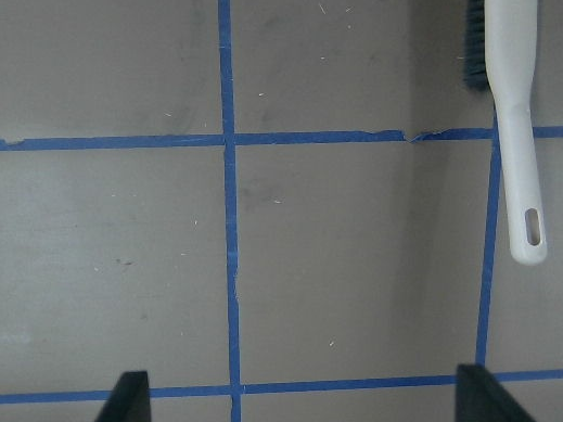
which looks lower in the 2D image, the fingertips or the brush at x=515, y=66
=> the fingertips
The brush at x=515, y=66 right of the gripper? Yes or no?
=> yes
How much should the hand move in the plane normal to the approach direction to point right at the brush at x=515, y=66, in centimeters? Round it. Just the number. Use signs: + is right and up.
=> 18, 13
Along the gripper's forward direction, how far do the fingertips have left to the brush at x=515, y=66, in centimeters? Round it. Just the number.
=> 23
